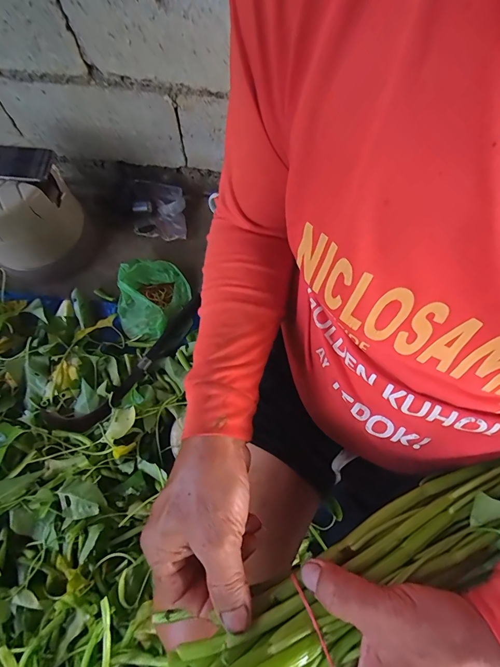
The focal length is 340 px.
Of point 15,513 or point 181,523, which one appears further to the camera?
point 15,513

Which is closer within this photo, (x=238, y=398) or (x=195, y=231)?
(x=238, y=398)

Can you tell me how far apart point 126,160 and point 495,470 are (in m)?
1.011

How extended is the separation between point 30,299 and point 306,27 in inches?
33.52

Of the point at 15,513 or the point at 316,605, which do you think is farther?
the point at 15,513

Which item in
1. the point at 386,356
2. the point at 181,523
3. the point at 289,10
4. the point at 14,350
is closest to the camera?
the point at 289,10

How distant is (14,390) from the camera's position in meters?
0.714

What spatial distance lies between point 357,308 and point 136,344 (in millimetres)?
647

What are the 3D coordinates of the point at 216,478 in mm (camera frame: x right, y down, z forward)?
(-25, 106, 252)

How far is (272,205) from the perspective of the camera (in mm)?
311

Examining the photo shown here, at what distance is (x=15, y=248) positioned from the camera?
2.329 feet

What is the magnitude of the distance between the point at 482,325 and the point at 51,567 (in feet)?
2.397

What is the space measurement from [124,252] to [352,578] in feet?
3.004

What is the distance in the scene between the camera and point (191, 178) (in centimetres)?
95.0

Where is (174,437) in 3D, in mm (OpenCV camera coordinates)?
(-157, 217, 717)

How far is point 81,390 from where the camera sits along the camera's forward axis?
2.324ft

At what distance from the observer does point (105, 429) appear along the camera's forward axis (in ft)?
2.273

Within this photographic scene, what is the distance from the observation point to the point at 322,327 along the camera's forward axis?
0.323m

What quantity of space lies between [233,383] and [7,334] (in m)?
0.699

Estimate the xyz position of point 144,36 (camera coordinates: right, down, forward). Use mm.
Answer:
(-204, -577, 668)

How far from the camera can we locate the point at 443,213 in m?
0.178

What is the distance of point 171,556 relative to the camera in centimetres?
25.4

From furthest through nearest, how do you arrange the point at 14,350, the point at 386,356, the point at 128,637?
1. the point at 14,350
2. the point at 128,637
3. the point at 386,356
